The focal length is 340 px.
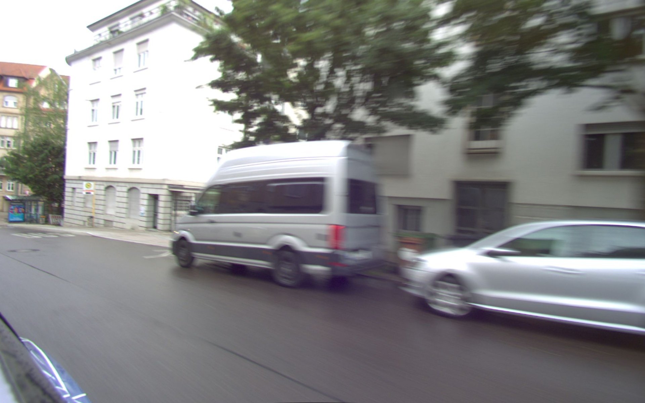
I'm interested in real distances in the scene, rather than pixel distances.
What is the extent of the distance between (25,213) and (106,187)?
1755 centimetres

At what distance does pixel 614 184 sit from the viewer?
870cm

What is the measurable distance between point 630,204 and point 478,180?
3596 mm

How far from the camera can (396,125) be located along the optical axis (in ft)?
27.2

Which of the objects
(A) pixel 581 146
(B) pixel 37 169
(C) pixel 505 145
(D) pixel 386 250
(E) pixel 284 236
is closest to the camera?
(E) pixel 284 236

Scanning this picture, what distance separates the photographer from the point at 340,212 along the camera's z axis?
19.4ft

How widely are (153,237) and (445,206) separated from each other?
15.6m

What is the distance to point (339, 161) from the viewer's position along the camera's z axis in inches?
241

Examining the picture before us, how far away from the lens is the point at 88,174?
27.8 meters

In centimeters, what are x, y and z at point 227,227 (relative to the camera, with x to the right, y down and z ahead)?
(-203, 59, 755)

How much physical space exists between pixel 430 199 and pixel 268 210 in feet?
22.2

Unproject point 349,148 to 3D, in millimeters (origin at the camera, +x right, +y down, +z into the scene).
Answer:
(599, -947, 6298)

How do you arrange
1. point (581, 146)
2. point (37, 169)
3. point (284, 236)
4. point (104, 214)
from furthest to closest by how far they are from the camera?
point (37, 169) > point (104, 214) > point (581, 146) > point (284, 236)

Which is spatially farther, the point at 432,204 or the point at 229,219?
the point at 432,204

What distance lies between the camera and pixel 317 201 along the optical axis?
6231 millimetres

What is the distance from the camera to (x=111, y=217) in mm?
25456

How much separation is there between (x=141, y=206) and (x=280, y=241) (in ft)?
66.1

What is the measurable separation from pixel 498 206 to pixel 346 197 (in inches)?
274

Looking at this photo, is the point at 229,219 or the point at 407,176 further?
the point at 407,176

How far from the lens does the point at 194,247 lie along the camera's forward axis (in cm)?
844

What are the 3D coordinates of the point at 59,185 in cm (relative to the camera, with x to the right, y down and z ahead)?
(-2591, -149, 3371)

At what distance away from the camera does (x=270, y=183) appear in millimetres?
6992

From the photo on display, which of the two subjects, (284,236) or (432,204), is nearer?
(284,236)
